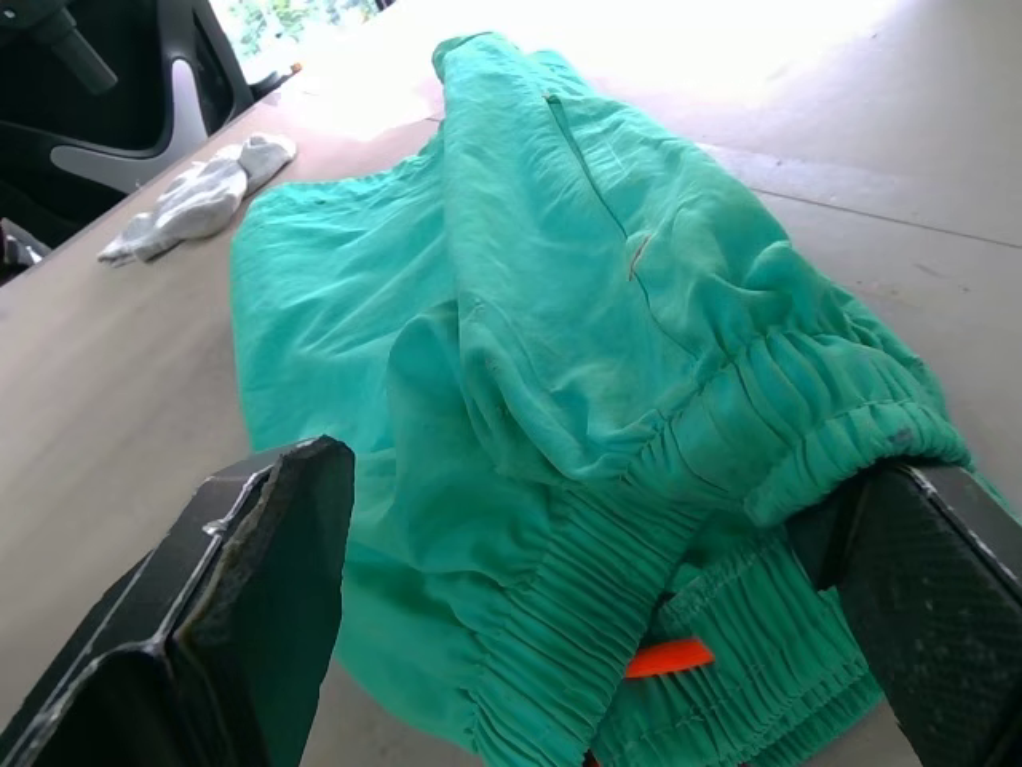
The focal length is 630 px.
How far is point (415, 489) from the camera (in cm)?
12.8
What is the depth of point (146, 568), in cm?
6.2
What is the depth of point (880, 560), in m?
0.074
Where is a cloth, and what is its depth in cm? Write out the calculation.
Pixel: (200, 200)
Opposite edges: (140, 260), (269, 136)
Size in pixels = sqrt((269 - 140)^2 + (260 - 136)^2) = 179 px
Physical size: about 14.0 cm
Distance = focal length * physical size / size in pixels = 630 * 14.0 / 179 = 49.3 cm
